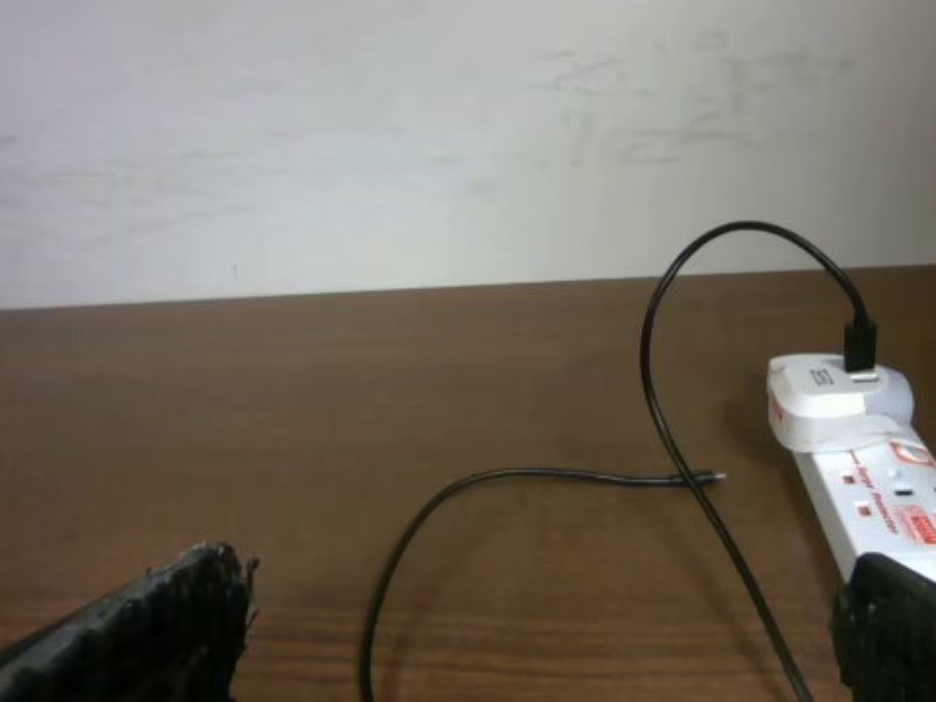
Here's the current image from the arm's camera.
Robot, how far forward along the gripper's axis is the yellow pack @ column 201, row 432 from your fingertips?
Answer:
This photo doesn't show any yellow pack.
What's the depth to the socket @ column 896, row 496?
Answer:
303 mm.
